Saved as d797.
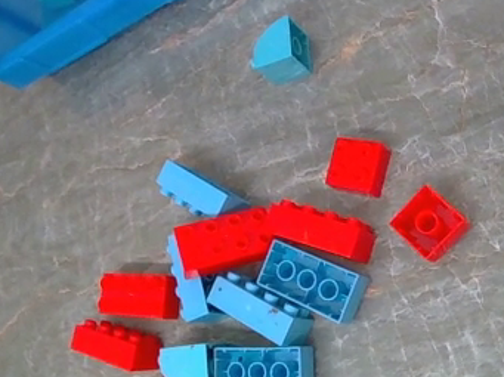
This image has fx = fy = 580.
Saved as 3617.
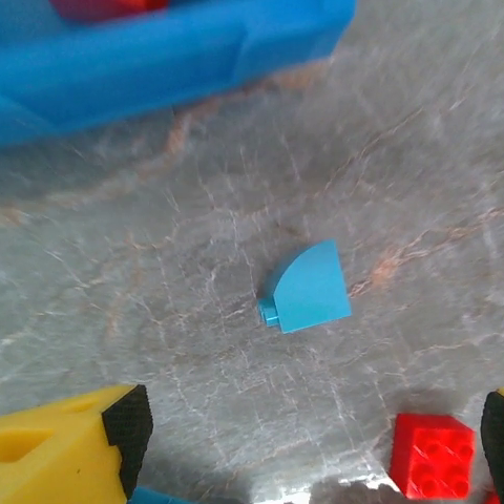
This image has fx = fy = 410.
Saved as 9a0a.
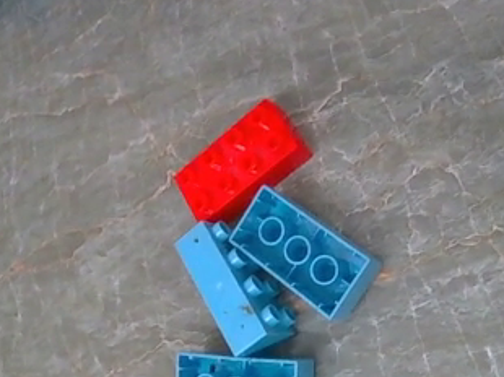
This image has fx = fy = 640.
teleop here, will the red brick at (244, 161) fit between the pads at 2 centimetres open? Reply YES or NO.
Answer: NO
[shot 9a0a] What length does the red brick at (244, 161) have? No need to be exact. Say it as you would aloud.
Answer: Six centimetres
